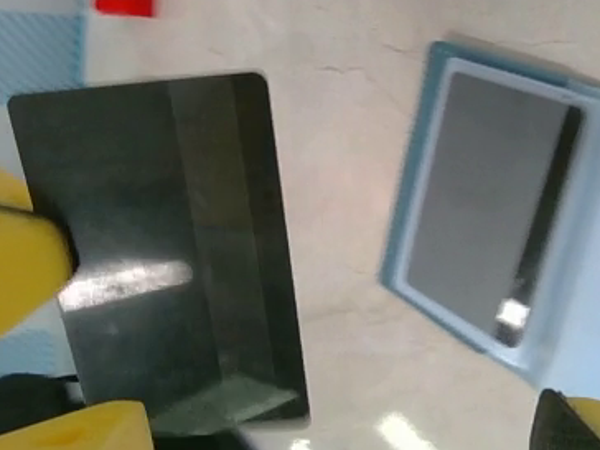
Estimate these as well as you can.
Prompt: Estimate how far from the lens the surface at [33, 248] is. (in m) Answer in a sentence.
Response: The surface at [33, 248] has a depth from the camera of 0.138 m.

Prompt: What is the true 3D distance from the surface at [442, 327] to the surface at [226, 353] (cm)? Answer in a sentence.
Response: The segment joining the surface at [442, 327] and the surface at [226, 353] has a length of 12.2 cm.

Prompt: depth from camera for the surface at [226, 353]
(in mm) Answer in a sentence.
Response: The surface at [226, 353] is at a depth of 152 mm.

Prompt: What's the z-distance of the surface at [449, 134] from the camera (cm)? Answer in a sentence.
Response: From the viewpoint of this photo, the surface at [449, 134] is 23.1 cm away.

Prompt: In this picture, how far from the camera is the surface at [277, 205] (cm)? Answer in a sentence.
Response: The camera is separated from the surface at [277, 205] by 13.9 cm.

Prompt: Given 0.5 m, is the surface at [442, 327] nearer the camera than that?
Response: Yes

